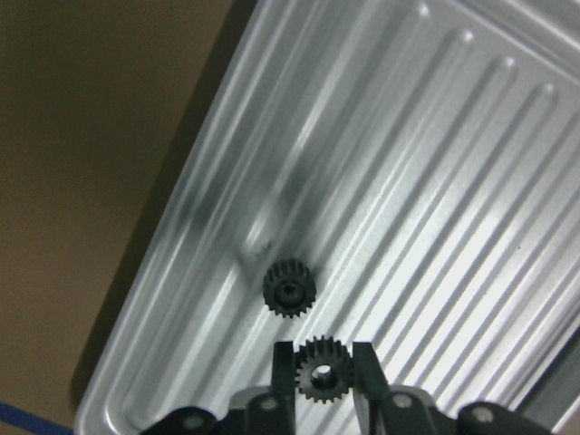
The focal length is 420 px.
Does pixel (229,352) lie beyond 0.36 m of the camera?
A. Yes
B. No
B. No
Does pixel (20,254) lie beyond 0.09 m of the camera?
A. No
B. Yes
B. Yes
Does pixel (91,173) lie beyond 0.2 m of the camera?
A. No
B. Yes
A. No
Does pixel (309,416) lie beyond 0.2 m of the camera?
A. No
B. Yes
A. No
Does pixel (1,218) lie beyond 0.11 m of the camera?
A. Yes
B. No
A. Yes
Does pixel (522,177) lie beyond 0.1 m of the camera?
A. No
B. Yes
B. Yes
